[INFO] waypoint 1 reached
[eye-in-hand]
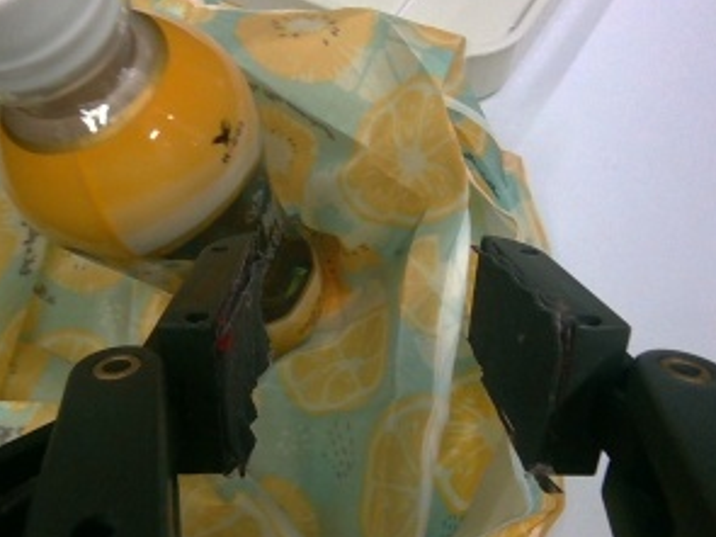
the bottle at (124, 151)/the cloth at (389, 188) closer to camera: the bottle
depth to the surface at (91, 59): 8.6 centimetres
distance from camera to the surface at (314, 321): 21.0 centimetres
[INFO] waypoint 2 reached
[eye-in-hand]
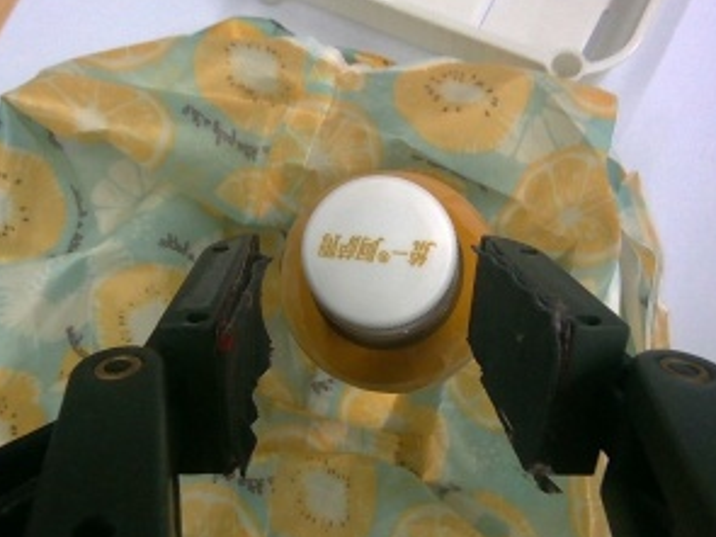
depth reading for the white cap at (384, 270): 9.9 centimetres
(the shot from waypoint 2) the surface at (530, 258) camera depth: 9.7 centimetres
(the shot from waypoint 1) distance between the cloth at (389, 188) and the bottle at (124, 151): 9.8 centimetres
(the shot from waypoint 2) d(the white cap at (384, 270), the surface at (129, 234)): 12.9 centimetres
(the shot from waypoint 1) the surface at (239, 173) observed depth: 11.6 centimetres
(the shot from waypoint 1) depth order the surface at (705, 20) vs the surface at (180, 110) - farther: the surface at (705, 20)
